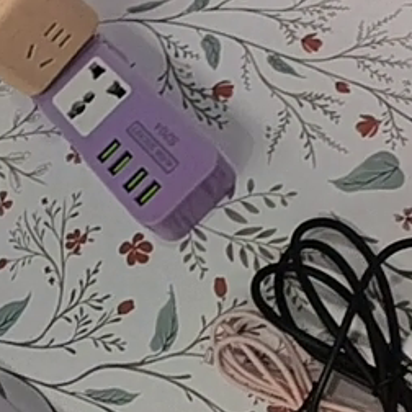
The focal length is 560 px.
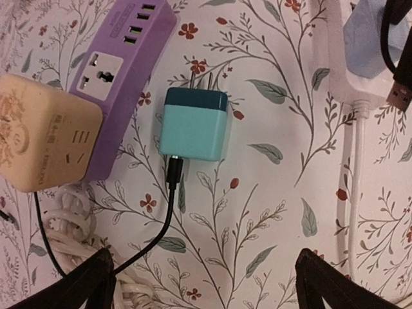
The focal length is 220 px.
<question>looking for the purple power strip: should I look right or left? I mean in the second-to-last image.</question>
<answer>left</answer>
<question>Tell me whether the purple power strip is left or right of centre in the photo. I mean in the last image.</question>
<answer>left</answer>
